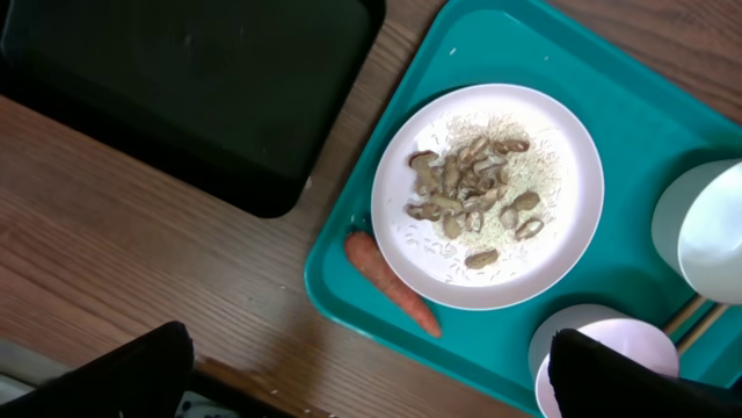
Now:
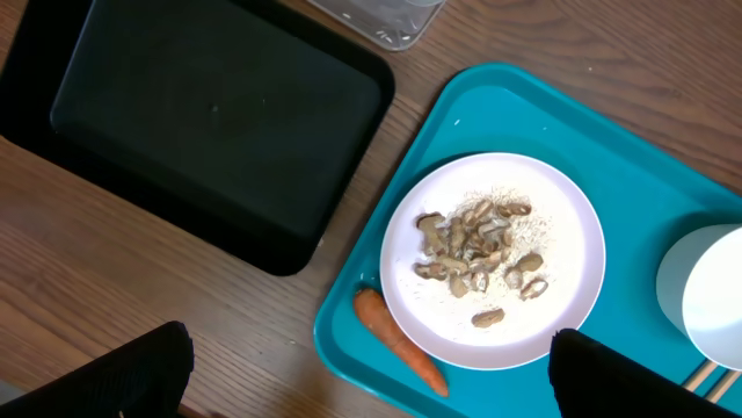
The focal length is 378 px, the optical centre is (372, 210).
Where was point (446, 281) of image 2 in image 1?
[440, 222]
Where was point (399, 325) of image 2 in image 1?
[391, 268]
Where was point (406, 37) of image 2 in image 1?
out of view
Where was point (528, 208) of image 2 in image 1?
[525, 144]
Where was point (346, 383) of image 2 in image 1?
[338, 327]
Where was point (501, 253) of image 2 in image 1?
[497, 191]
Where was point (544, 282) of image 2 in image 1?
[539, 222]
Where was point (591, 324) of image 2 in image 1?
[584, 264]
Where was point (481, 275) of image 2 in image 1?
[476, 215]
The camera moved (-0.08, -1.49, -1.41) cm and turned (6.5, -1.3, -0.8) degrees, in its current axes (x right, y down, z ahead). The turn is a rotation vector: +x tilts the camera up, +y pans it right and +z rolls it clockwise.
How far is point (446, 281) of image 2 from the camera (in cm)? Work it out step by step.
In image 1: (440, 222)
Lens distortion: small
With the camera's turn undone = (440, 222) rotated by (-6.5, 1.3, 0.8) degrees = (449, 266)
Disparity in y = 266 - 281 = -15 px
Pixels from centre = 266 - 210 = 56 px
Depth = (focal length * move down - pixels from centre * move ahead) / disparity = (378 * (-1.49) - 56 * (-1.41)) / (-15) = (-563.22 - (-78.96)) / (-15) = -484.26 / (-15) = 32.3 cm
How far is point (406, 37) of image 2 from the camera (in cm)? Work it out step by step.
In image 1: out of view, so can't triangulate
Estimated depth: about 30.5 cm
